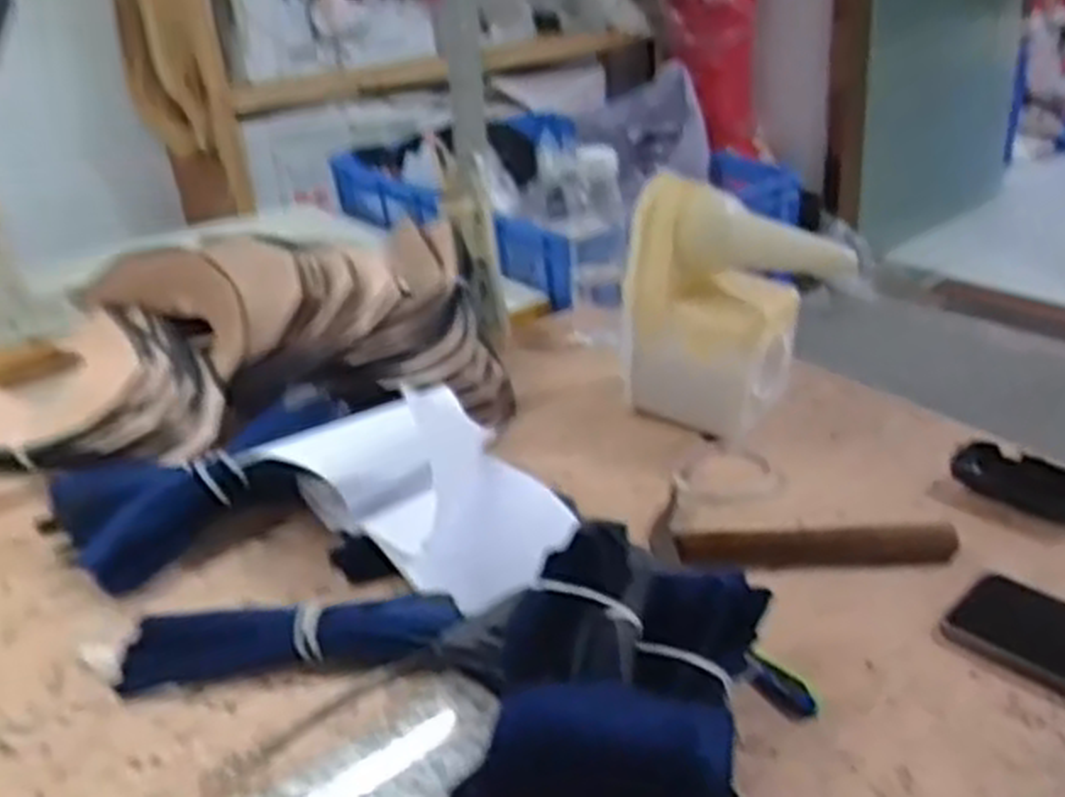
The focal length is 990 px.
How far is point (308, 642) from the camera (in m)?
0.608
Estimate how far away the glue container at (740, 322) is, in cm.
83.8
